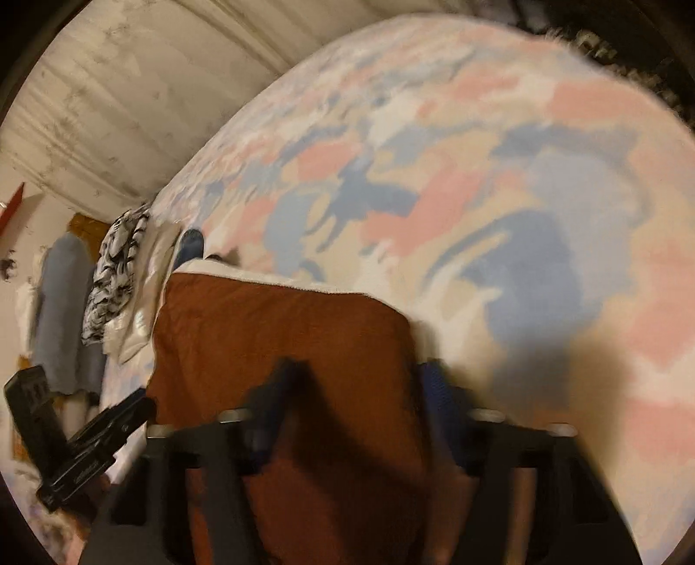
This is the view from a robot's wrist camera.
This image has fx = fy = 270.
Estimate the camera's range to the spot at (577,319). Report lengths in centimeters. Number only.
11.1
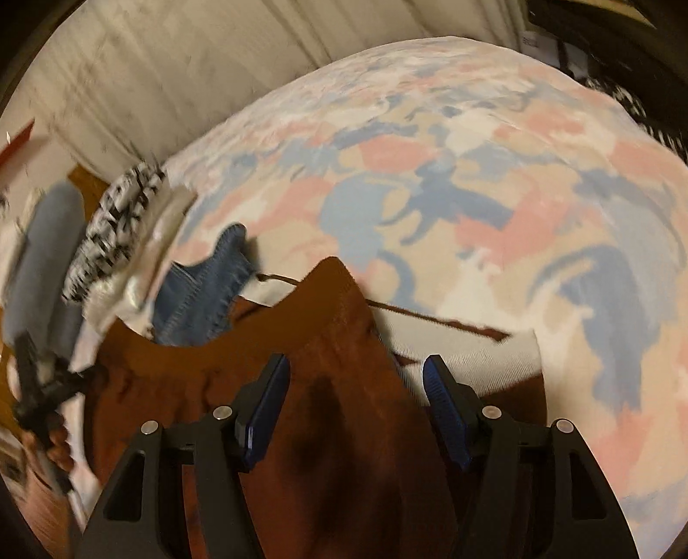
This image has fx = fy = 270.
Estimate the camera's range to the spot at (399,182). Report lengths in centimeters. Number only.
25.2
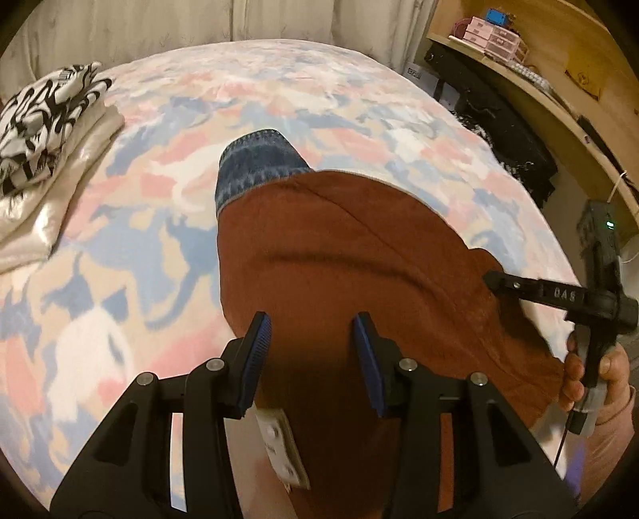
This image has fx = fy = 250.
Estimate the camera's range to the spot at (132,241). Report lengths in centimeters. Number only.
20.1
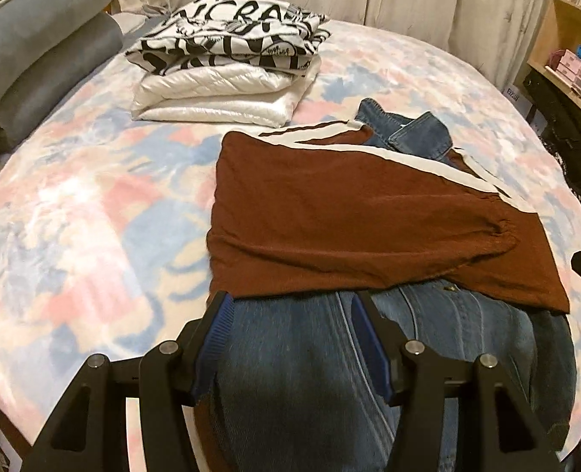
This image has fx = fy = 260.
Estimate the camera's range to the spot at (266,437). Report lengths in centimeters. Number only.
13.8
